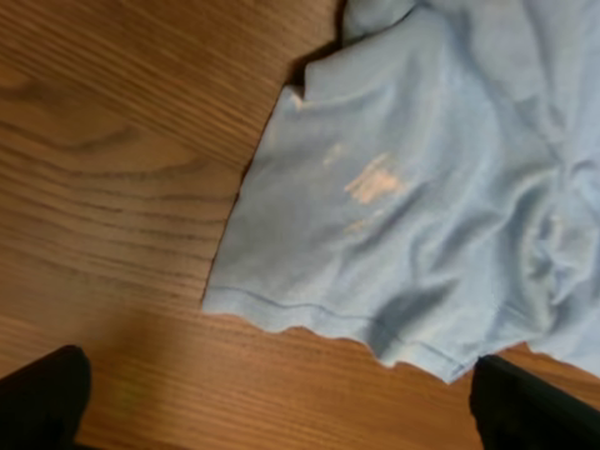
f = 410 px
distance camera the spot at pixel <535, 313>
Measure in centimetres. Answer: 21.9
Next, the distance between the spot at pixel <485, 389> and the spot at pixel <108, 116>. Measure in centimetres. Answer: 15.9
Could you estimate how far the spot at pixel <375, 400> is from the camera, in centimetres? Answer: 25.2
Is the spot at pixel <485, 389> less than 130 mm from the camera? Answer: Yes
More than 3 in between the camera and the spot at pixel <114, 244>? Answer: Yes
